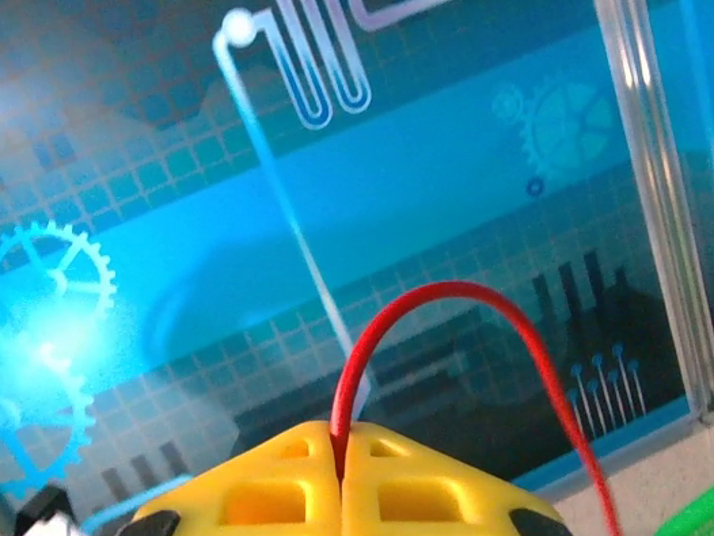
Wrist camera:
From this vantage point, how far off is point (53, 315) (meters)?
Approximately 0.650 m
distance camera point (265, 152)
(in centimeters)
Approximately 65.7 cm
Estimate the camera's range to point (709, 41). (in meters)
Approximately 0.624 m
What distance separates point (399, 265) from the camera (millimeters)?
Approximately 730 mm
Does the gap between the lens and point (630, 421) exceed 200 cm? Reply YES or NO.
NO
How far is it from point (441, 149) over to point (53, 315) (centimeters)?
Approximately 54.1 cm
